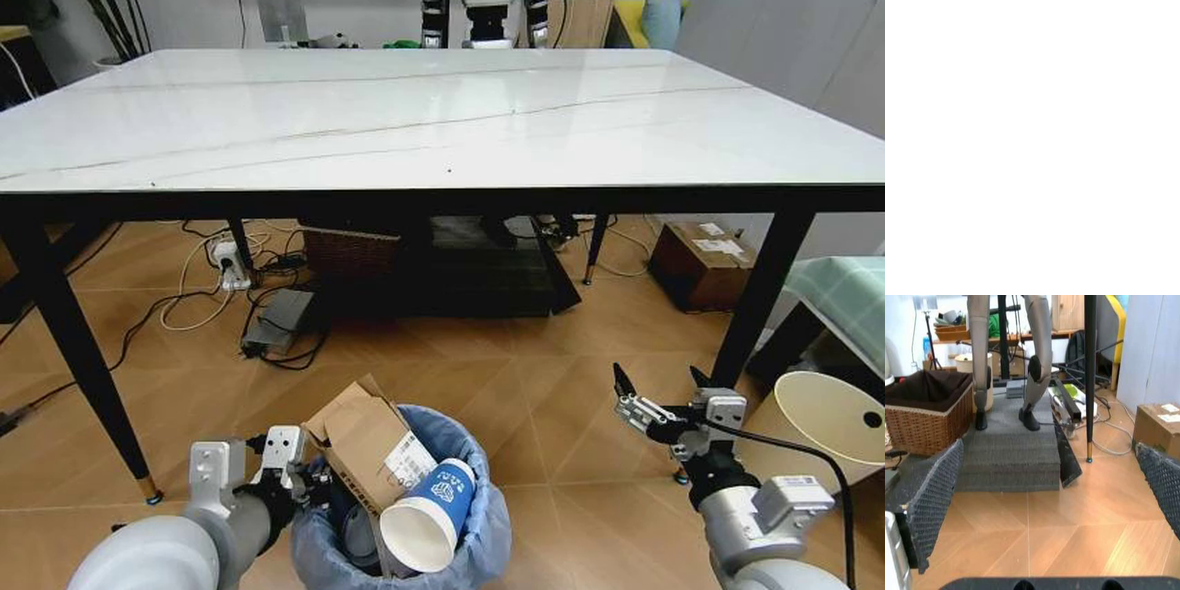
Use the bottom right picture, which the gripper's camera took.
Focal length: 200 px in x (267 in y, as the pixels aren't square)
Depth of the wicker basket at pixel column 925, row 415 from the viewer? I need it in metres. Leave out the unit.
0.85

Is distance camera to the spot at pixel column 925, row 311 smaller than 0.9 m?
nope

